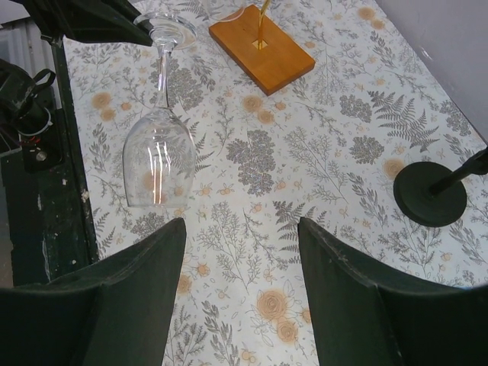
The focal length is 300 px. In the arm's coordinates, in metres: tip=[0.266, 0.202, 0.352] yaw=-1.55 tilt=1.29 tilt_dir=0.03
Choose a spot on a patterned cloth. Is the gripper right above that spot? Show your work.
Patterned cloth: at (317, 150)
Spot straight below the gripper: (247, 289)
Gap right in the image ≈ 0.126 m
Gap up in the image ≈ 0.238 m
Image right, in the arm's axes = (cos(yaw), sin(yaw)) = (cos(-1.55), sin(-1.55)) = (0.021, -1.000)
Image up, in the arm's axes = (-sin(yaw), cos(yaw)) = (1.000, 0.021)
Move = gap right × image right + gap up × image up = 0.126 × (0.021, -1.000) + 0.238 × (1.000, 0.021) = (0.241, -0.121) m
Goal = tip + move = (0.266, 0.202) + (0.241, -0.121) = (0.507, 0.081) m
Length of the move = √(0.241² + (-0.121)²) = 0.270 m
Lined up (within 0.02 m)? 0.270 ≥ 0.02, so no
